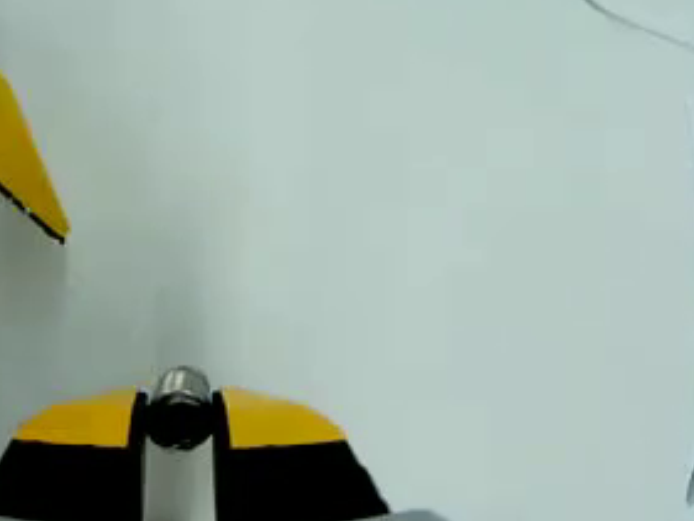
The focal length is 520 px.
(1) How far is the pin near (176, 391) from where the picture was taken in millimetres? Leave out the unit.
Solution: 119
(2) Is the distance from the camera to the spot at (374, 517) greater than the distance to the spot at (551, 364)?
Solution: no
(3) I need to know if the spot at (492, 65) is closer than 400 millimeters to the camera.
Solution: yes
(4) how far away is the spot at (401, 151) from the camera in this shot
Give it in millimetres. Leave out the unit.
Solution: 205
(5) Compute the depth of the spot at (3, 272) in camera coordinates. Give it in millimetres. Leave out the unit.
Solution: 145
